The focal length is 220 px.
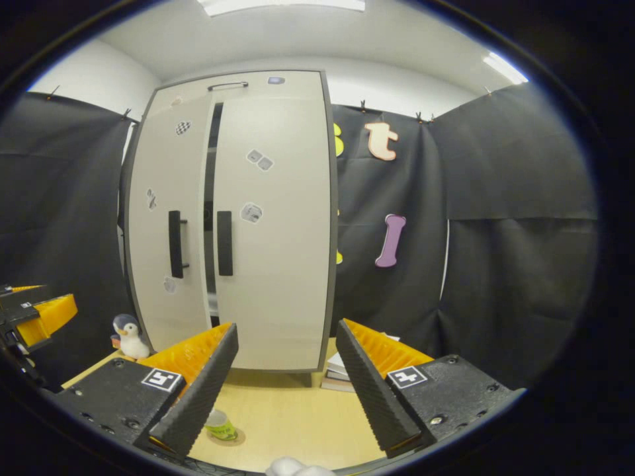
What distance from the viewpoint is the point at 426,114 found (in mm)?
990

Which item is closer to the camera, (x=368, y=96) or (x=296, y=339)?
(x=296, y=339)

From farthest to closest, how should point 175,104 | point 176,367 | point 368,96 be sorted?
point 368,96
point 175,104
point 176,367

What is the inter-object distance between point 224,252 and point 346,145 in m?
0.90

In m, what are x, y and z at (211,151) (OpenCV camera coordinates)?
(-0.215, -0.211, 0.372)

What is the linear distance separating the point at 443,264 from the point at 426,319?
0.37 m

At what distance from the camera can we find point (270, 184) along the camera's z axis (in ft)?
1.30

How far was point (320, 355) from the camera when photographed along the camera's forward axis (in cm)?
47.1

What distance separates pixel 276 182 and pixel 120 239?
1057 mm

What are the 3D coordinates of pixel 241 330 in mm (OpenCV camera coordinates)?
(-164, 241, 415)

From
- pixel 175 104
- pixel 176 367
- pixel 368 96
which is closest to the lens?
pixel 176 367

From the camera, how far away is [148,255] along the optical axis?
14.34 inches

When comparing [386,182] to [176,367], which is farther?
[386,182]

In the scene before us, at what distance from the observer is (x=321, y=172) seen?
0.42m

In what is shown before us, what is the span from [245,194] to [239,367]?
491 millimetres

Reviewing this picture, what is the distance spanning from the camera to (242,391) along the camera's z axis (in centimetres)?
46.2

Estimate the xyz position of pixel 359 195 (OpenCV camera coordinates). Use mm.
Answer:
(207, -231, 993)

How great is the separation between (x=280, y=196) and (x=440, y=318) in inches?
45.79

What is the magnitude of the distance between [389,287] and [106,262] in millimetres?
1501

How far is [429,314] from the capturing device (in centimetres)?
102.9

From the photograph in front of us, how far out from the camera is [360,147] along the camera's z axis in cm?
98.8

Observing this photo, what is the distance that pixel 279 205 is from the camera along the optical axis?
40.5 centimetres

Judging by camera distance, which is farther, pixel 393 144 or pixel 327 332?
pixel 393 144
